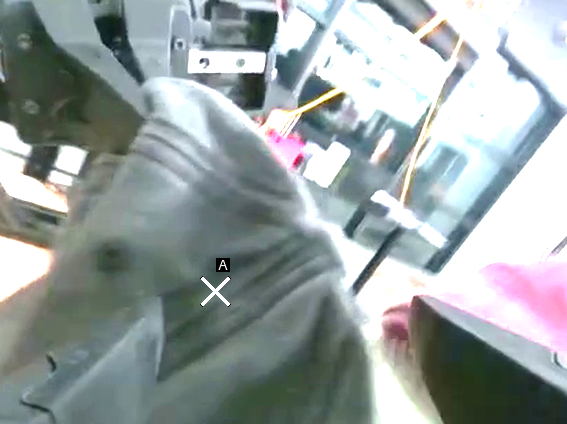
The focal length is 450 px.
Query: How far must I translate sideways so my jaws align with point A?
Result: left: 2.1 cm
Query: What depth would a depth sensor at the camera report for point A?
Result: 12.2 cm
